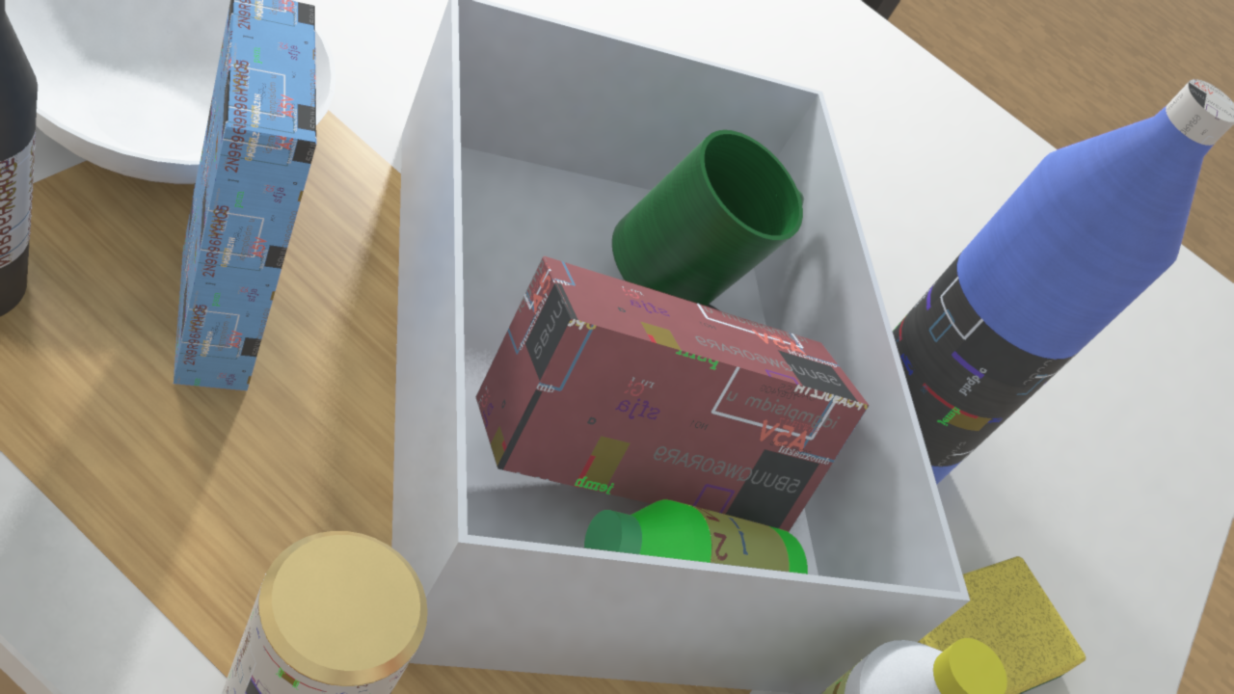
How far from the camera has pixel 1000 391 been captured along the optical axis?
72.1cm

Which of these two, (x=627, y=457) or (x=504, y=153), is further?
(x=504, y=153)

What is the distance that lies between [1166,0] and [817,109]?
3494mm

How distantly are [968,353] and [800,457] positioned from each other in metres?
0.12

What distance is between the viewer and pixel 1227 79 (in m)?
3.64

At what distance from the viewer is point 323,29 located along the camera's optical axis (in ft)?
2.87

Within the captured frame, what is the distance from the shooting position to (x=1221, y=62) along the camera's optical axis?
145.74 inches

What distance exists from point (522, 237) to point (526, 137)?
7.7 centimetres

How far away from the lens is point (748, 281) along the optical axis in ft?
2.88

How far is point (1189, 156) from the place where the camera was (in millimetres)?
620

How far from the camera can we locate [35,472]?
59.7 centimetres

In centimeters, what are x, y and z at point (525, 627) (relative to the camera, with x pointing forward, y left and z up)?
(59.0, 4.3, -13.3)

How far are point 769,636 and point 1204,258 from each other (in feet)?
8.86

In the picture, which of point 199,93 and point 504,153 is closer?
point 199,93

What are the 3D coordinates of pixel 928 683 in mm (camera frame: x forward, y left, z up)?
(561, -141, -152)

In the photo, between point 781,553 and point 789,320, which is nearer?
point 781,553

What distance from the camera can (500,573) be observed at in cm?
54.6
